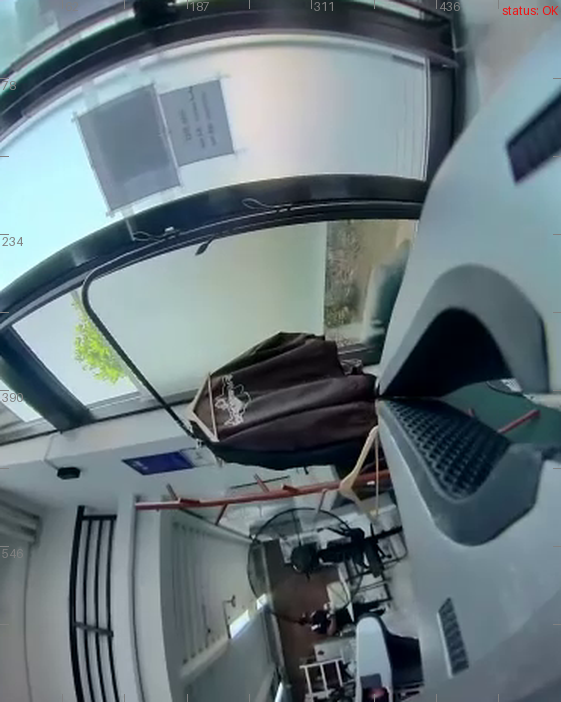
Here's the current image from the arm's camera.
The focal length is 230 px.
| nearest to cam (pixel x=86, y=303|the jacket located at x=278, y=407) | pixel x=86, y=303 |
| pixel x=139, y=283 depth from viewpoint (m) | 1.0 |
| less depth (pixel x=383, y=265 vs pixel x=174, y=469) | pixel x=383, y=265 |
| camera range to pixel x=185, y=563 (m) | 2.1 |
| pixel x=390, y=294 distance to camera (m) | 1.4 |
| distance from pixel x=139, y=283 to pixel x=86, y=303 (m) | 0.5 |
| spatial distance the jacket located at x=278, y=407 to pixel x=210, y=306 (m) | 0.6 |
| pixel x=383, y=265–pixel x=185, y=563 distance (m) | 3.9 |
